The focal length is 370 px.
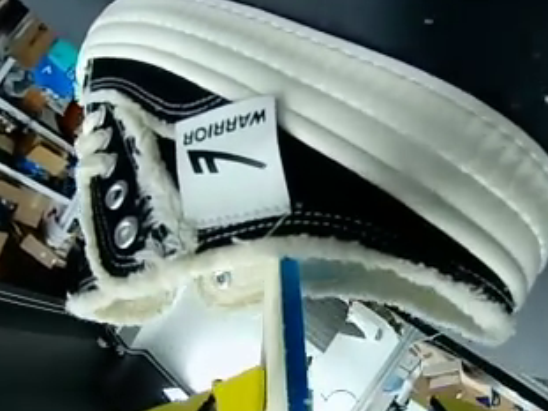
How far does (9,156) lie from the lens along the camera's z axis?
223.8 centimetres

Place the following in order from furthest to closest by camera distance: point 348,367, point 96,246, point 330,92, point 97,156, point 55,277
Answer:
1. point 55,277
2. point 348,367
3. point 97,156
4. point 96,246
5. point 330,92

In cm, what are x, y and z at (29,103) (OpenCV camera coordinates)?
(-172.7, -77.0, 212.4)

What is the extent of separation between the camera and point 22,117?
2.101m

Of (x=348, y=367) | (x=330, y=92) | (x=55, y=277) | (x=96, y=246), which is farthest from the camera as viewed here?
(x=55, y=277)

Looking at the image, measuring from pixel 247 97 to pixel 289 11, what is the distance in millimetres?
33

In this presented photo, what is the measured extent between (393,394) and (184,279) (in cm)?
163.8

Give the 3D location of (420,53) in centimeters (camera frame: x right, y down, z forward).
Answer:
(3.7, -4.1, 8.7)

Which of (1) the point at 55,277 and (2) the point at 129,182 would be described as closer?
(2) the point at 129,182

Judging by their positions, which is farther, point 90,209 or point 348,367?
point 348,367

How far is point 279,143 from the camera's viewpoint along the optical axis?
100 mm

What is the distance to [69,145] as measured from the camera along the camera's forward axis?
2520 millimetres

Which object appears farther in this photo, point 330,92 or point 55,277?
point 55,277

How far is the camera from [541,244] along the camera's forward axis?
3.18 inches

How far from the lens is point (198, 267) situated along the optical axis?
4.07 inches

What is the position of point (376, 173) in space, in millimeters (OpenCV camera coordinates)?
(25, -8, 89)

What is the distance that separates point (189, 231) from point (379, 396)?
1.534 m

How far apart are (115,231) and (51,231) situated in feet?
10.777

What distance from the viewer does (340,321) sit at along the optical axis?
311.5 centimetres

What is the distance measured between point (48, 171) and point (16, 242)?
2.496 feet

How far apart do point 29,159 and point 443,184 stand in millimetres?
2895

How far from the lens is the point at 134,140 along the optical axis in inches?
5.20

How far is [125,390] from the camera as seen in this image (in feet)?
12.517
